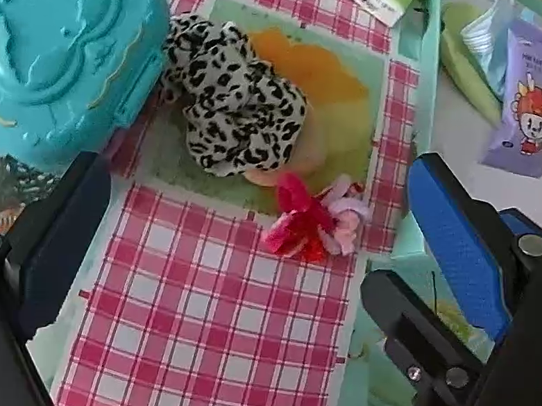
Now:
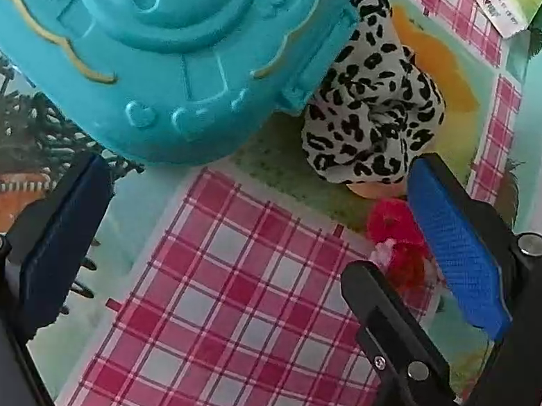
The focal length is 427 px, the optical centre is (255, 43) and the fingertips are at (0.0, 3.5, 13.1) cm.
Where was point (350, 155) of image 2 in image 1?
[223, 153]
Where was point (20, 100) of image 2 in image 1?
out of view
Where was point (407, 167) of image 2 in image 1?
[280, 155]
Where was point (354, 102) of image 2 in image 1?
[209, 113]
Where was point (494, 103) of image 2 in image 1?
[388, 85]
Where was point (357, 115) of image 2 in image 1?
[215, 122]
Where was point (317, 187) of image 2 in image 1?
[226, 185]
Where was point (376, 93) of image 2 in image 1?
[225, 103]
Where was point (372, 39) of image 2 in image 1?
[217, 64]
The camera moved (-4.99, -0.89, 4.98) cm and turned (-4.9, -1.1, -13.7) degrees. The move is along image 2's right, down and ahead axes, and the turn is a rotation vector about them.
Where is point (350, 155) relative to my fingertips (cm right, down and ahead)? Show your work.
Same point in image 1: (223, 153)
Lens distortion: small
With the camera's turn undone = (223, 153) rotated by (4.9, 1.1, 13.7) degrees = (211, 106)
Parallax in x = 211 − 350 = -139 px
Pixels from centre = 211 − 255 = -44 px
Depth = (focal length × move right − pixels from centre × move ahead) ÷ parallax = (427 × (-4.99) − (-44) × 4.98) ÷ (-139) = (-2130.73 − (-219.12)) ÷ (-139) = -1911.61 ÷ (-139) = 13.8 cm
Right of the camera ≈ 3.2 cm
Down from the camera ≈ 3.7 cm
Offset = (right, down, depth) − fingertips = (3.2, 3.7, 13.8) − (0.0, 3.5, 13.1) = (3.2, 0.2, 0.7) cm
Would the fingertips close on that exact spot? maybe
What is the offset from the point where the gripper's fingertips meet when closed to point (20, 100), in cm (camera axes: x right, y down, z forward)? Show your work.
Same point in image 1: out of view, so can't triangulate
Depth ≈ 13.3 cm
Right of the camera ≈ -8.3 cm
Down from the camera ≈ 2.0 cm
Offset = (right, down, depth) − fingertips = (-8.3, 2.0, 13.3) − (0.0, 3.5, 13.1) = (-8.3, -1.5, 0.2) cm
Would the fingertips close on that exact spot? no
